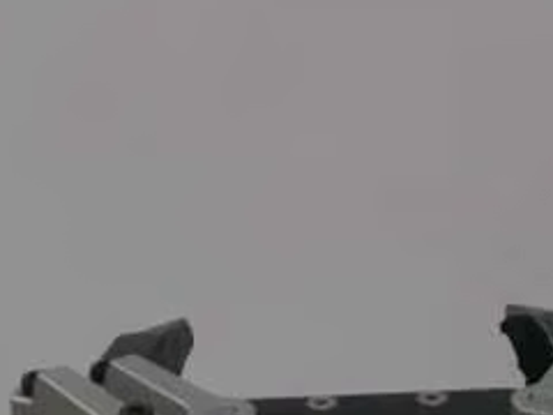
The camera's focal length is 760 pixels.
closer to camera (the point at column 402, row 148 vs the point at column 231, row 367) = point at column 402, row 148
closer to camera (the point at column 432, row 261 vs the point at column 35, row 3) = point at column 432, row 261
closer to camera (the point at column 473, row 77 vs the point at column 300, row 243) = point at column 473, row 77
the point at column 374, row 171 depth (from camera) (centimetres) = 46.6
est. distance the point at column 35, row 3 to the point at column 300, row 243 (centimetres) = 33.9
